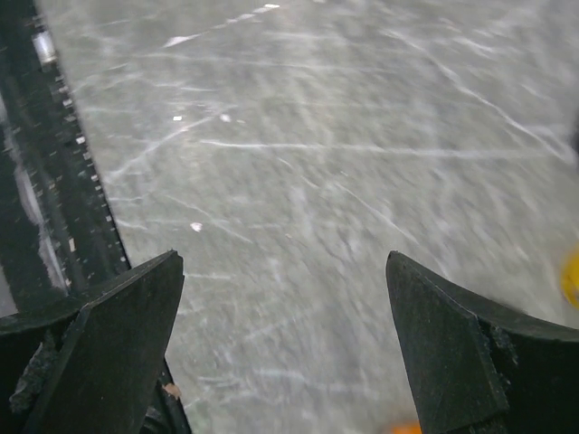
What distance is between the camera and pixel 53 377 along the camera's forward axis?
0.072 meters

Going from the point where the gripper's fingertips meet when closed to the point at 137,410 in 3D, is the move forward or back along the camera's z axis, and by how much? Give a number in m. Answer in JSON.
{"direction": "back", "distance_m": 0.041}

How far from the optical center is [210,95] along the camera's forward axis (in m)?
0.335

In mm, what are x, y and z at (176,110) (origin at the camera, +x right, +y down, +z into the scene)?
(-113, -99, 336)

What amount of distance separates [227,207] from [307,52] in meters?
0.164

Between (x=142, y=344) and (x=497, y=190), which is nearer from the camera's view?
(x=142, y=344)

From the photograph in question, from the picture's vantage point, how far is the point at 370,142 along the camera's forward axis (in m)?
0.333

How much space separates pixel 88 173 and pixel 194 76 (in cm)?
13.7

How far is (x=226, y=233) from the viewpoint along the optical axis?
33.6 cm

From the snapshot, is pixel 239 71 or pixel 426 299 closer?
pixel 426 299

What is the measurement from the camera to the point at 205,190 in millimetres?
336

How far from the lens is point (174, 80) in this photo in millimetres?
336

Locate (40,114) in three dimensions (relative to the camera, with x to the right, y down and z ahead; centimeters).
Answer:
(-24.5, -9.7, 33.6)

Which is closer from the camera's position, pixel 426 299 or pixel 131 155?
pixel 426 299

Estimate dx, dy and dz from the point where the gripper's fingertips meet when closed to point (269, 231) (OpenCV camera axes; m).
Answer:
(-0.020, -0.003, 0.187)

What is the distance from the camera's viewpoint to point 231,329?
0.338 metres

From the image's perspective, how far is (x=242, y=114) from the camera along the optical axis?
0.335 m

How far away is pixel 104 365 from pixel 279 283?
0.250m

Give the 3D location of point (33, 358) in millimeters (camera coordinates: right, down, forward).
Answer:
(-50, 27, 66)

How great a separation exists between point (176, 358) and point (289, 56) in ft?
1.007

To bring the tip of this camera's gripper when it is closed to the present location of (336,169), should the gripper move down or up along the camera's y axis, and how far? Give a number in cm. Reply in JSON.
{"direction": "up", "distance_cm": 6.1}

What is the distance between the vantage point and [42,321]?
0.076 metres

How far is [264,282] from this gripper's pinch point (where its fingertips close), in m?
0.194

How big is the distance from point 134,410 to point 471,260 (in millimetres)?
313

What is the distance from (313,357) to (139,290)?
0.860 ft
